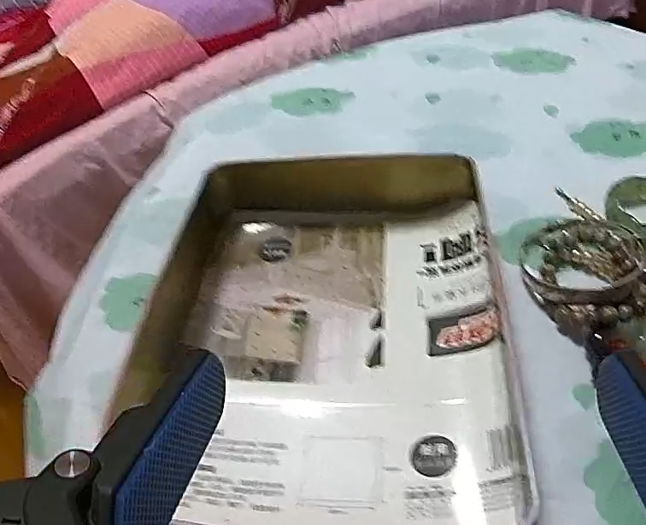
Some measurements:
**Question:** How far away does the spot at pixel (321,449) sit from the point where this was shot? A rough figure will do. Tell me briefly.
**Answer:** Roughly 21 centimeters from the viewpoint.

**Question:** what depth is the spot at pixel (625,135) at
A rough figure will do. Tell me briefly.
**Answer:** The spot at pixel (625,135) sits about 32 centimeters away.

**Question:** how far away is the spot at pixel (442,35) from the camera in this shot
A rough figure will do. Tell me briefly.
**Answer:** About 45 centimeters from the camera.

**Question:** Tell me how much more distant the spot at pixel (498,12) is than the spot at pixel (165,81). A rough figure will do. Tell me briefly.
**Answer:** 24 centimeters, approximately.

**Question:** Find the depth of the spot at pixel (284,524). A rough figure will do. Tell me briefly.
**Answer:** Close to 18 centimeters.

